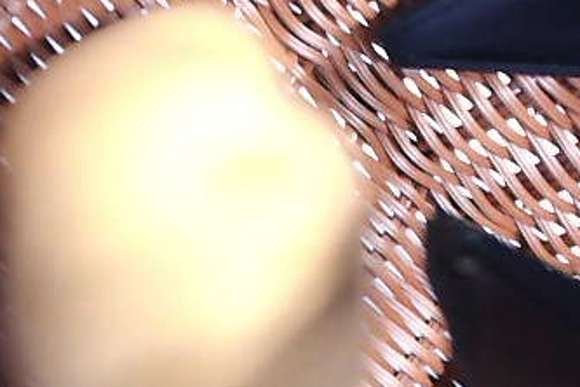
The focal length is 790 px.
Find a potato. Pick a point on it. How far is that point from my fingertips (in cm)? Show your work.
Where the fingertips would meet: at (178, 239), depth ≈ 13.3 cm
Potato: at (183, 201), depth ≈ 15.4 cm
Ahead = object depth − fingertip depth = 15.4 − 13.3 = 2.1 cm
Right of the fingertips ≈ 0.1 cm
Down from the fingertips ≈ -0.3 cm
Straight-line distance = √(ahead² + right² + down²) = √(2.1² + 0.1² + (-0.3)²) = 2.1 cm
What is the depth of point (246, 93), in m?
0.17
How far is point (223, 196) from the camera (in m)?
0.16
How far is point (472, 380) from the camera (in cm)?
11.8
